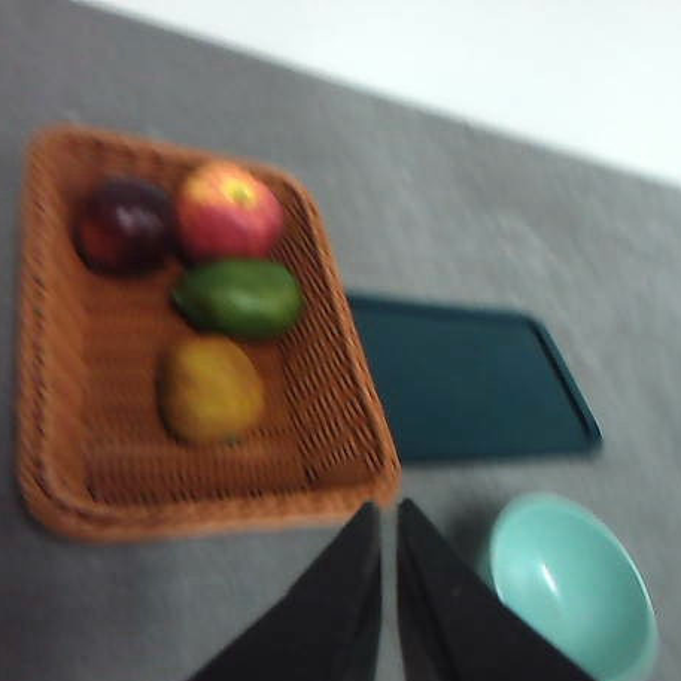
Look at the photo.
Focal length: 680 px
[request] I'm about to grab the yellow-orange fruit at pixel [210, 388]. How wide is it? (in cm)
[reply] Approx. 5.9 cm.
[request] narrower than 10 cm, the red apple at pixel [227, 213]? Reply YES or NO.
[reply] YES.
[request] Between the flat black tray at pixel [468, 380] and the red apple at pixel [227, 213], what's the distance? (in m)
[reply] Approx. 0.244 m.
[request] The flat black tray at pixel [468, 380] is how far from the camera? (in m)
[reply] Approx. 0.572 m.
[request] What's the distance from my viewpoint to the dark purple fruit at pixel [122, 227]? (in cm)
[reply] Approx. 41.3 cm.
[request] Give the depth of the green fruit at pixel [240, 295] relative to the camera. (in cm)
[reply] Approx. 42.9 cm.
